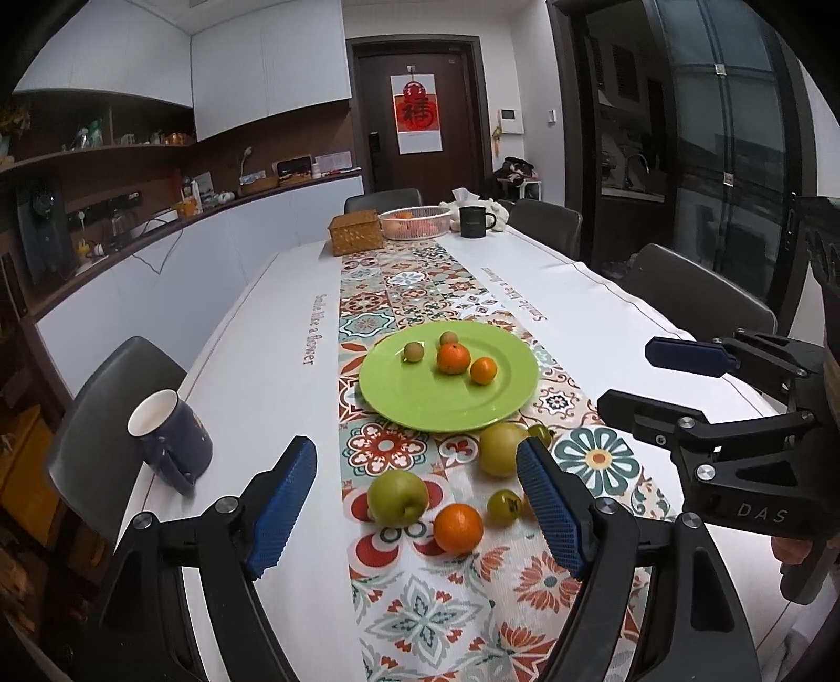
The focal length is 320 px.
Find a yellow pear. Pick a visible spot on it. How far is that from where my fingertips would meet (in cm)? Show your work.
Where the fingertips would meet: at (415, 440), depth ≈ 13.1 cm
Yellow pear: at (503, 449), depth ≈ 25.4 cm
Ahead = object depth - fingertip depth = 25.4 - 13.1 = 12.3 cm
Right of the fingertips ≈ 7.2 cm
Down from the fingertips ≈ 4.2 cm
Straight-line distance = sqrt(ahead^2 + right^2 + down^2) = sqrt(12.3^2 + 7.2^2 + 4.2^2) = 14.9 cm
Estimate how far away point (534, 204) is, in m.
0.94
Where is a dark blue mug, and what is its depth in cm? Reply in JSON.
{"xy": [171, 438], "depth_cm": 25.6}
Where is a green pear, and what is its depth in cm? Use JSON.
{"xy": [397, 496], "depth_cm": 22.6}
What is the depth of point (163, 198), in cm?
140.4
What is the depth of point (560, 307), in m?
0.53
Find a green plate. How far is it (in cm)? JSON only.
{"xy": [420, 404], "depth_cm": 35.9}
